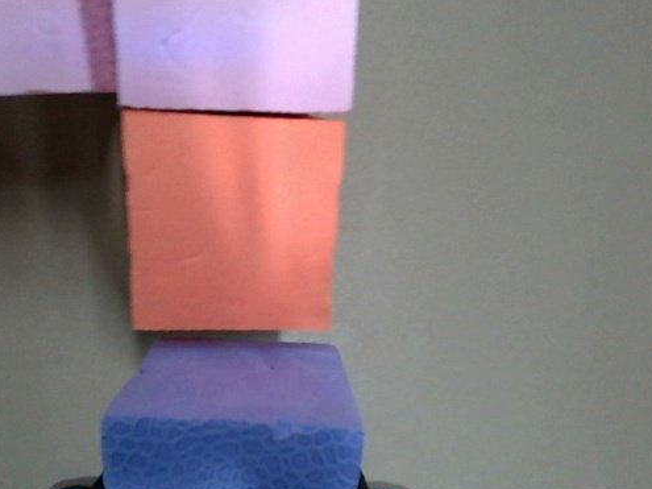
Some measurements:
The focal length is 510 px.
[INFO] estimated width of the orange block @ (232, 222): 5.8 centimetres.
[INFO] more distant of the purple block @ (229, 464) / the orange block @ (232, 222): The orange block.
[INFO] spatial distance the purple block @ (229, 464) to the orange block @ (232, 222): 6.4 centimetres.
